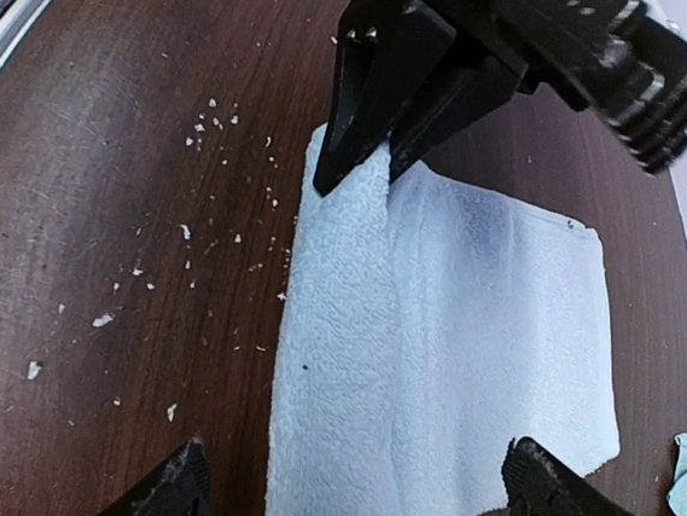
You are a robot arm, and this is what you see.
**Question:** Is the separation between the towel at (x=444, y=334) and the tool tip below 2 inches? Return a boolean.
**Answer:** false

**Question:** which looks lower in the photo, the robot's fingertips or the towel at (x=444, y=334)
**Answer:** the robot's fingertips

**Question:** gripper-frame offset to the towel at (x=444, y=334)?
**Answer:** 1.7 inches right / 1.1 inches down / 3.8 inches forward

